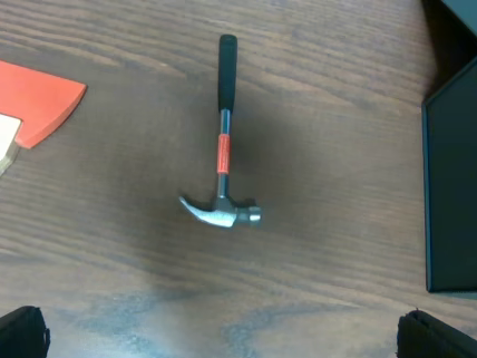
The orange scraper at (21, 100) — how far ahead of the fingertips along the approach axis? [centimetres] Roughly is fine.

24 centimetres

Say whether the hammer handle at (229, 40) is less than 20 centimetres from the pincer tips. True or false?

False

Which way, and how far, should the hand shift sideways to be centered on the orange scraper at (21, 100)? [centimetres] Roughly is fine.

17 centimetres to the left

